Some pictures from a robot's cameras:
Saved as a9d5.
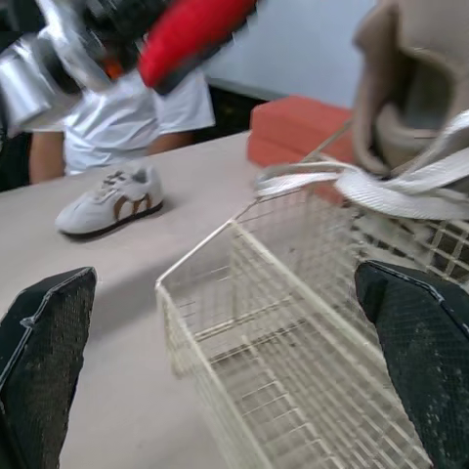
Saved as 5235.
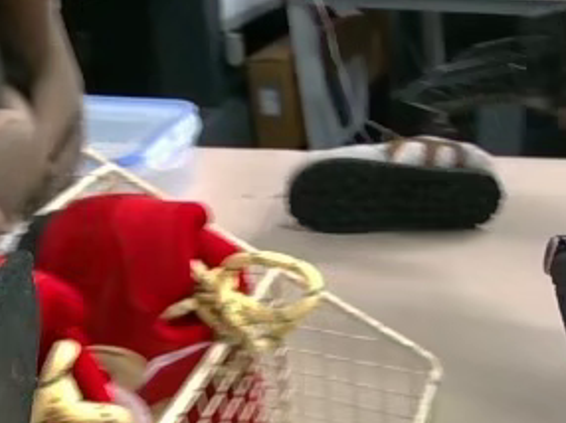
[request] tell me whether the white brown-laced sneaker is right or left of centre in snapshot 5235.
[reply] Right.
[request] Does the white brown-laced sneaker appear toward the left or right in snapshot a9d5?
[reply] Left.
